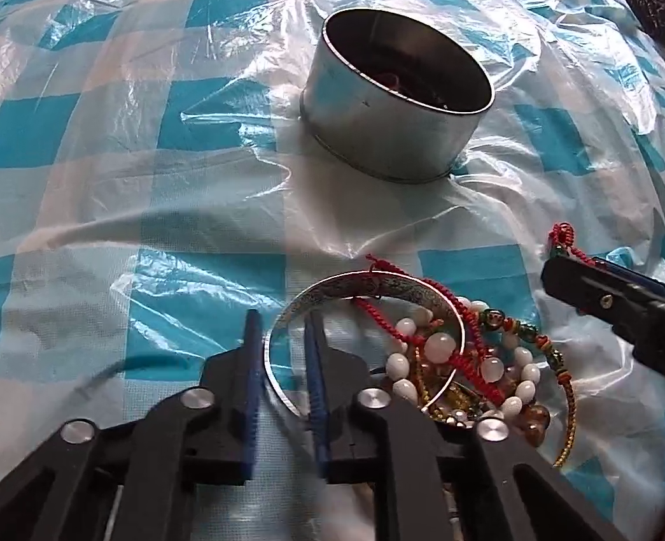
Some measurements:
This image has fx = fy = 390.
camera depth of the point at <79, 104>	6.5 inches
distance from the point at <283, 364> to the point at <349, 175>	3.9 inches
depth of the point at <349, 175>	7.2 inches
